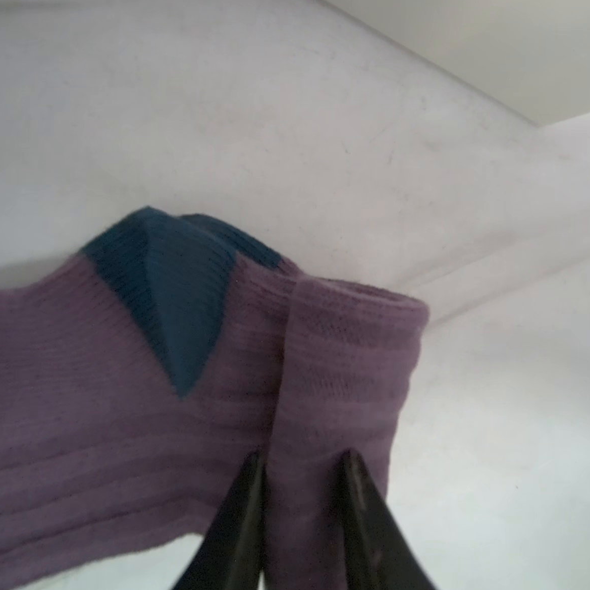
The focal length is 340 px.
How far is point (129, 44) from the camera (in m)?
0.095
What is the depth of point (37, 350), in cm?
8.9
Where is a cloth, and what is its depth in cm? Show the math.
Position in the image: (85, 397)
Endpoints: (127, 216), (127, 551)
Apparent size = 551 - 216 = 335 px
Real size ~ 9.4 cm
Distance from the camera = focal length * real size / apparent size = 340 * 9.4 / 335 = 9.5 cm
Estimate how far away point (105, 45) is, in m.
0.094
